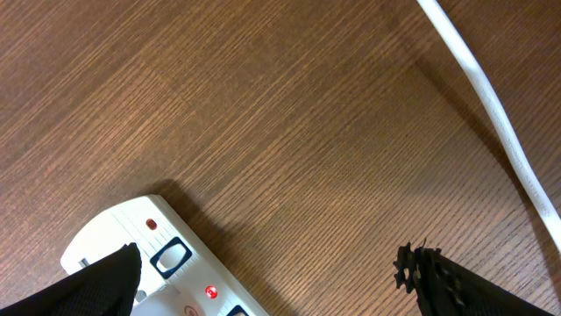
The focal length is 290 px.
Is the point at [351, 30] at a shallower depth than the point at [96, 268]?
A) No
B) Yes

A

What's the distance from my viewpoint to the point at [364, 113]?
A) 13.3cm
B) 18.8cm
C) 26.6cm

B

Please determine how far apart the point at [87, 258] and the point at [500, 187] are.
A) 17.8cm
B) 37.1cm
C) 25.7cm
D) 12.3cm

C

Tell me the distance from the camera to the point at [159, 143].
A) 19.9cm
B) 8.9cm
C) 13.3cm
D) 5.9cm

A

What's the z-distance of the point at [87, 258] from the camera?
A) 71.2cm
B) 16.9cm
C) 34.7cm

B

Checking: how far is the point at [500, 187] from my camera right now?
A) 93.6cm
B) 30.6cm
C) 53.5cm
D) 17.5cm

D

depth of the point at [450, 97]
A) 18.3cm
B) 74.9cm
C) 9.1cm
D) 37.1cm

A

